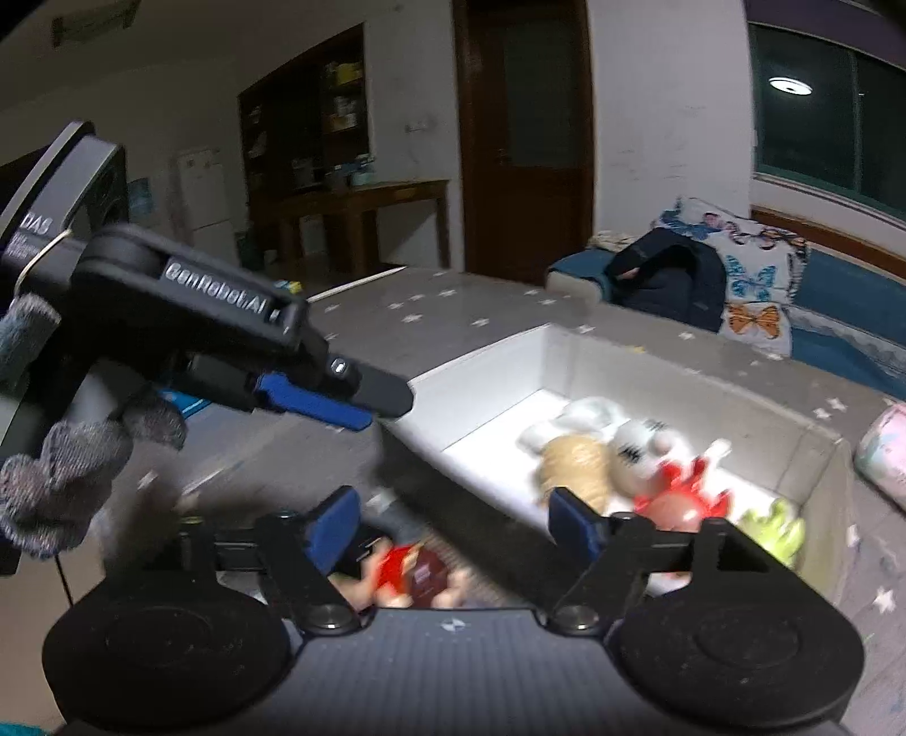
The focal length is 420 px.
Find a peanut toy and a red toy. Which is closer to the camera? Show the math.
Peanut toy: at (575, 462), depth ≈ 27.2 cm
Red toy: at (411, 572), depth ≈ 18.8 cm
Compare the depths: 18.8 < 27.2
Closer: red toy
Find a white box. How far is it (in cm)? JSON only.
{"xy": [487, 363], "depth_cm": 33.9}
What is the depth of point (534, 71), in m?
1.847
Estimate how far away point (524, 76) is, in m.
1.902
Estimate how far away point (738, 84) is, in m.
1.105
